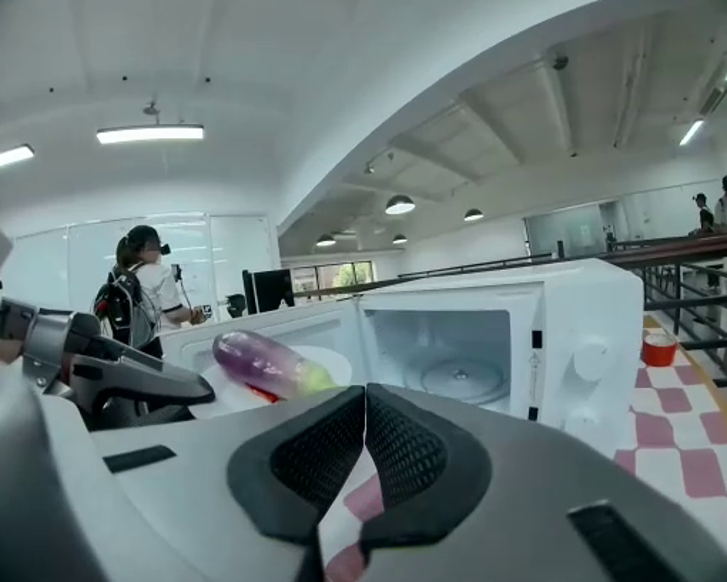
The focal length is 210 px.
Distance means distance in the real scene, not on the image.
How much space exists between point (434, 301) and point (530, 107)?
14.934 ft

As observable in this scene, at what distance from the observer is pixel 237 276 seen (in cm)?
314.5

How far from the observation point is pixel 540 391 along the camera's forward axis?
20.5 centimetres

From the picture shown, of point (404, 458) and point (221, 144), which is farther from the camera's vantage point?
point (221, 144)

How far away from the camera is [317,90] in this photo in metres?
1.95

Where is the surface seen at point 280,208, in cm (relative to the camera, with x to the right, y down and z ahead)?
(-137.3, -133.0, 325.9)

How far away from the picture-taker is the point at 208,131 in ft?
7.79

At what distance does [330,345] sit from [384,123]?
1.66 meters

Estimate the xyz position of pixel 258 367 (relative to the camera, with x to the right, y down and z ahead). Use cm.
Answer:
(-8.3, 6.1, 15.9)

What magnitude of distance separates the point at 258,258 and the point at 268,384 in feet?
11.94

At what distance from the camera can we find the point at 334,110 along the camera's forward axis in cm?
178.2

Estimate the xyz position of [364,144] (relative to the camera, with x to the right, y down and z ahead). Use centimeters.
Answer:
(0.0, -124.0, 160.2)

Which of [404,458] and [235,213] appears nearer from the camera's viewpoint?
[404,458]

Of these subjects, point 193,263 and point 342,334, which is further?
point 193,263

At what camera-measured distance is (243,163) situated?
3.00m

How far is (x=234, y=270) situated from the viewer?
3118mm

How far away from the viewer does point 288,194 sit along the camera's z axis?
2923 mm

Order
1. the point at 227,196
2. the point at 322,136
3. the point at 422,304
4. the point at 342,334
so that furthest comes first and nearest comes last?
the point at 227,196, the point at 322,136, the point at 342,334, the point at 422,304

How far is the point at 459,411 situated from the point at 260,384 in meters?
0.15

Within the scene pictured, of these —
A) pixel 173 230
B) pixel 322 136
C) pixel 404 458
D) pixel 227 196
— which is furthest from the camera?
pixel 227 196

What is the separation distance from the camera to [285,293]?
186.2cm

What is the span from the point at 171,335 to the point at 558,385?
491 millimetres

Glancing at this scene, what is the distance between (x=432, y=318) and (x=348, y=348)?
11.43 inches
